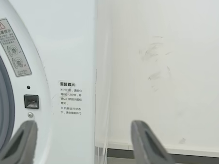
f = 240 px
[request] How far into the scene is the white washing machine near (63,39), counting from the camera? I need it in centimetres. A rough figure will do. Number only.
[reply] 31
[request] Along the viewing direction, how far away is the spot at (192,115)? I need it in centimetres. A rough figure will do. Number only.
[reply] 94
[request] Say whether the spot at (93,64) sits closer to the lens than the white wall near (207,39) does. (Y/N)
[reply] Y
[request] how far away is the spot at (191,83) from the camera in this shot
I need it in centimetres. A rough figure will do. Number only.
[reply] 91
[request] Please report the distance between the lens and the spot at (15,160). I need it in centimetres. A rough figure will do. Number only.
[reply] 8
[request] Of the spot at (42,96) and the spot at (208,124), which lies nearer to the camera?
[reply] spot at (42,96)
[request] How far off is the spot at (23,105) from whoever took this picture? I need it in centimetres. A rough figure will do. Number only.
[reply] 36
